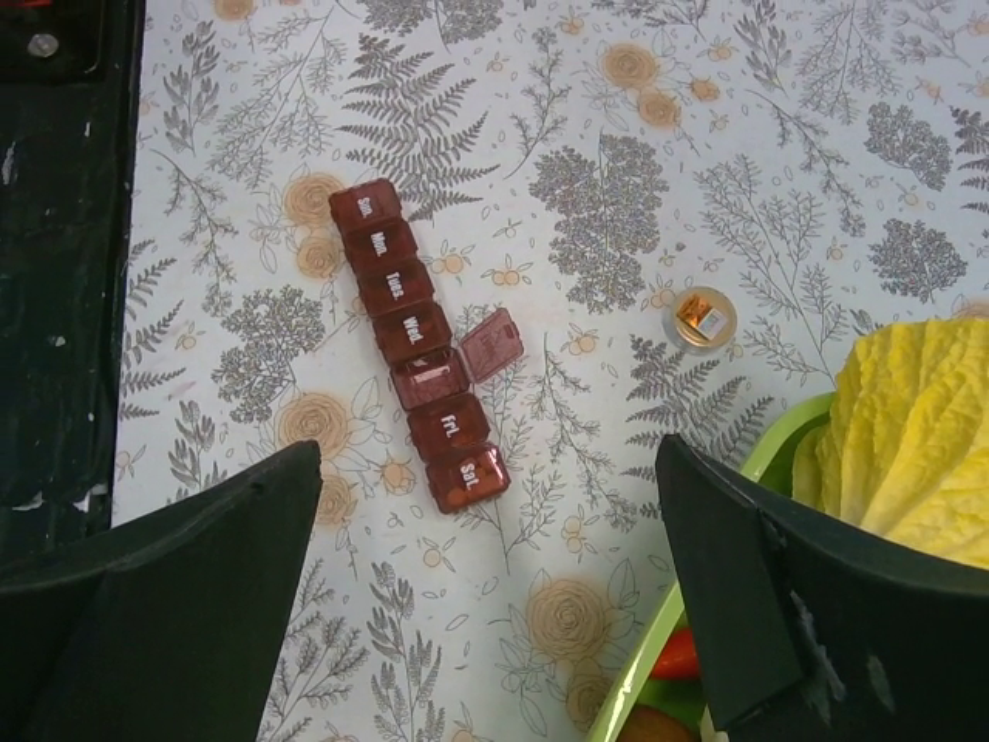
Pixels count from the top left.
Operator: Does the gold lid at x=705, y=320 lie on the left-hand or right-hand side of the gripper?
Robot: Easy: right.
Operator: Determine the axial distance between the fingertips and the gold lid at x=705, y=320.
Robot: It's 17.0 centimeters.
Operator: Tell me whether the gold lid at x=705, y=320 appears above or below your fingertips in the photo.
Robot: The gold lid at x=705, y=320 appears above the fingertips in the photo.
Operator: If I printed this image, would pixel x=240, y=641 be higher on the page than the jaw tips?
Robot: No.
